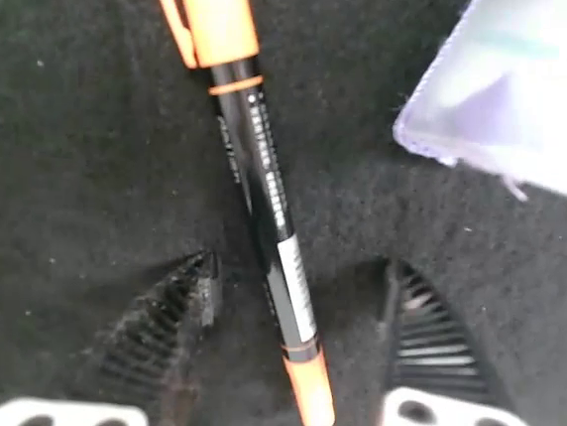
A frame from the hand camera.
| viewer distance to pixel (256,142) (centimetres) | 11 |
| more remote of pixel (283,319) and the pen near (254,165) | pixel (283,319) |
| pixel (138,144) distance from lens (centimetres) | 11 |
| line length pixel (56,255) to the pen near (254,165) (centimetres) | 6 |
